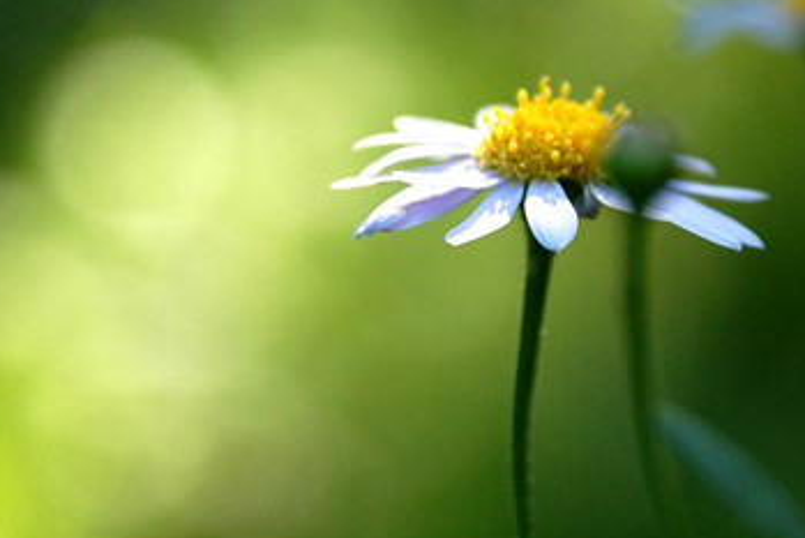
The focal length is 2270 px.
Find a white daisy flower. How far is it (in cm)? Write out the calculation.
Position in the image: (531, 174)
Edge pixels: (342, 178), (762, 192)
Size in pixels = sqrt((762 - 342)^2 + (192 - 178)^2) = 420 px
Actual size ≈ 2.7 cm
Depth = focal length * actual size / size in pixels = 2270 * 2.7 / 420 = 14.6 cm
